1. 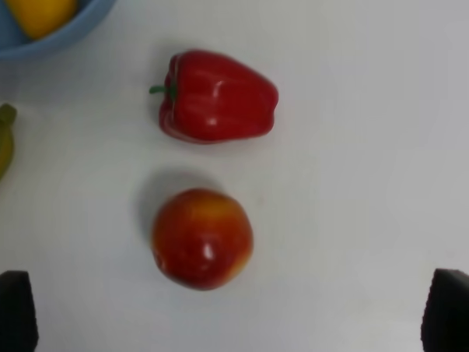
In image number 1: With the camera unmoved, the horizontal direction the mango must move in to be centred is right.
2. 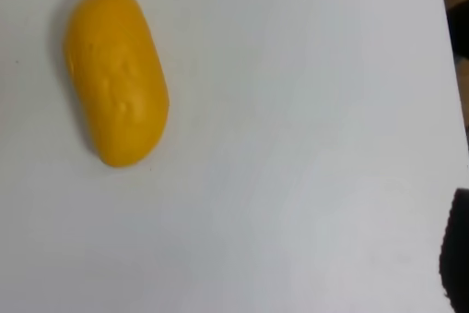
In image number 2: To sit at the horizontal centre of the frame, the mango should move right.
